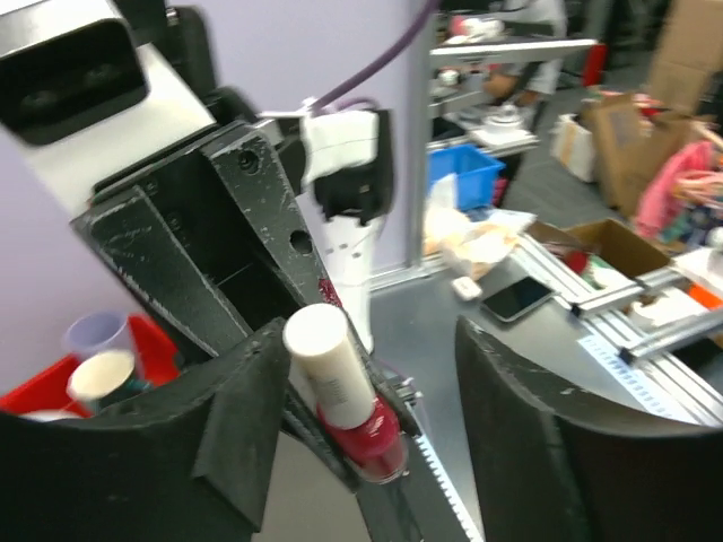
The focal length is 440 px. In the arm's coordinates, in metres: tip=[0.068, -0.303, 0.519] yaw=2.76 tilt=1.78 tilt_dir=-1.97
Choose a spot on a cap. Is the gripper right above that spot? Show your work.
Cap: at (330, 364)
Where the gripper would land: (373, 359)
Gap right in the picture ≈ -0.008 m
Gap up in the picture ≈ -0.038 m
Picture right, in the arm's axes = (cos(yaw), sin(yaw)) = (cos(2.76), sin(2.76)) = (-0.928, 0.372)
Picture up, in the arm's axes = (-sin(yaw), cos(yaw)) = (-0.372, -0.928)
Move = gap right × picture right + gap up × picture up = -0.008 × (-0.928, 0.372) + (-0.038) × (-0.372, -0.928) = (0.022, 0.032) m
New position = tip + move = (0.068, -0.303) + (0.022, 0.032) = (0.090, -0.271) m
Distance to move = √(0.022² + 0.032²) = 0.039 m
Lined up (within 0.02 m)? 0.039 ≥ 0.02, so no
